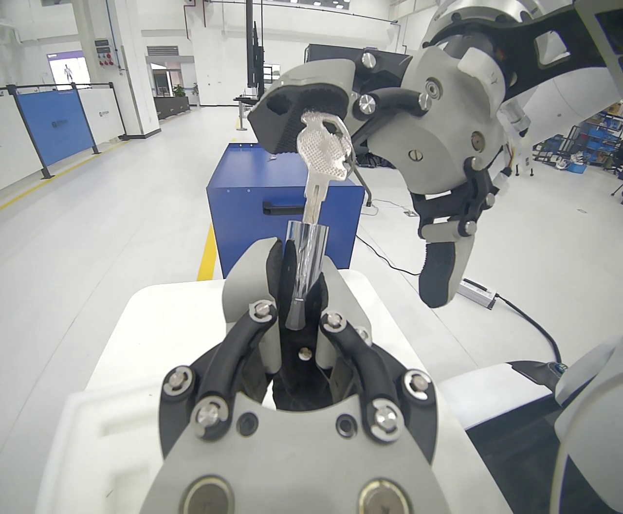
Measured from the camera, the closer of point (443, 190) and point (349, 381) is point (349, 381).
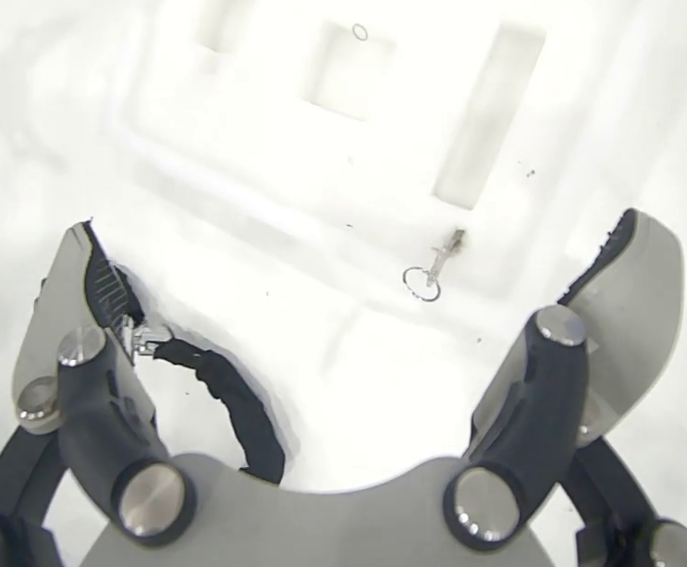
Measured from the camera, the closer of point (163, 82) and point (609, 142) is point (609, 142).
